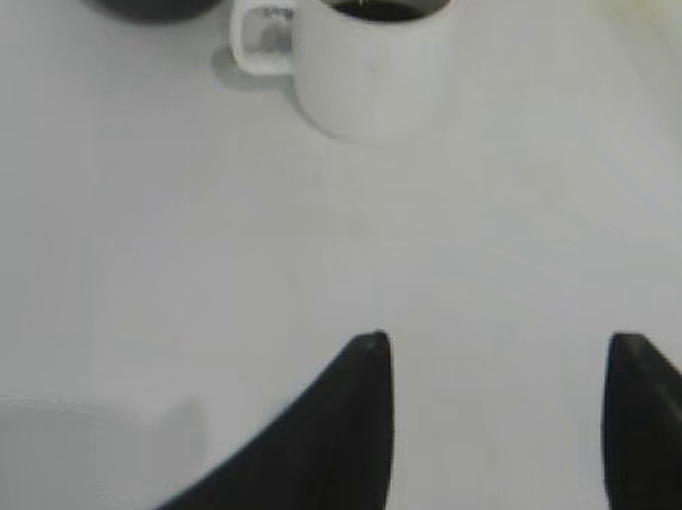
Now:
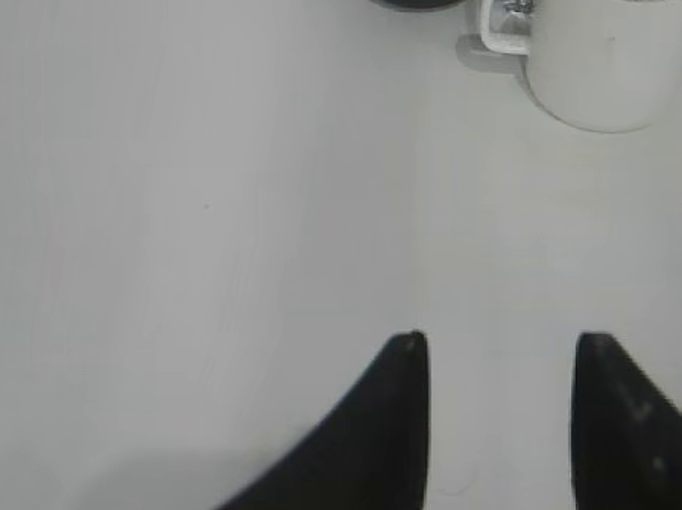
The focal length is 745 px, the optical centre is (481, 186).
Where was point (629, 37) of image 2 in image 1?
[392, 63]
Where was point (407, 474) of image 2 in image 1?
on the gripper
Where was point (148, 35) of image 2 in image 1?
out of view
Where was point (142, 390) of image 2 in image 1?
out of view
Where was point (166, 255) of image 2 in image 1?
out of view
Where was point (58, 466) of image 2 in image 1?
out of view
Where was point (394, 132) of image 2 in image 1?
[152, 181]
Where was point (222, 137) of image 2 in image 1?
out of view
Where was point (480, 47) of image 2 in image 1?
[241, 64]
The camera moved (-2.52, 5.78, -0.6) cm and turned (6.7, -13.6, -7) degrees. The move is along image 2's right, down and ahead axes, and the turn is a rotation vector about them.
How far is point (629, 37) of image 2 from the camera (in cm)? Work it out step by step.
In image 1: (392, 63)
Lens distortion: small
Without the rotation = (392, 63) rotated by (-6.7, 13.6, 7) degrees = (580, 152)
Parallax in y = 152 − 37 = 115 px
Pixels from centre = 152 − 186 = -34 px
Depth = (focal length × move down − pixels from centre × move ahead) / parallax = (745 × 5.78 − (-34) × (-0.6)) / 115 = (4306.1 − 20.4) / 115 = 4285.7 / 115 = 37.3 cm
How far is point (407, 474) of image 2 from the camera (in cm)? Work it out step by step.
In image 1: it moves with the camera, so can't triangulate
Depth ≈ 9.8 cm
